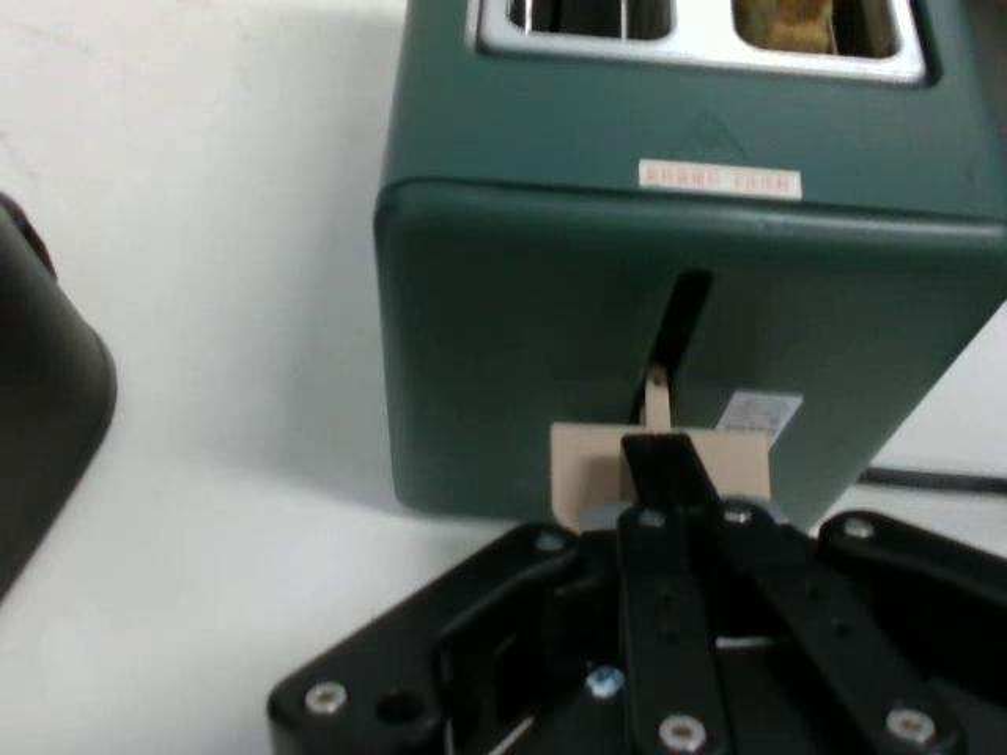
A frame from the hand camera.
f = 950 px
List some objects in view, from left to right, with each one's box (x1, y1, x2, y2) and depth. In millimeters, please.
- black plastic object: [0, 193, 115, 598], 278 mm
- green toaster: [374, 0, 1007, 525], 174 mm

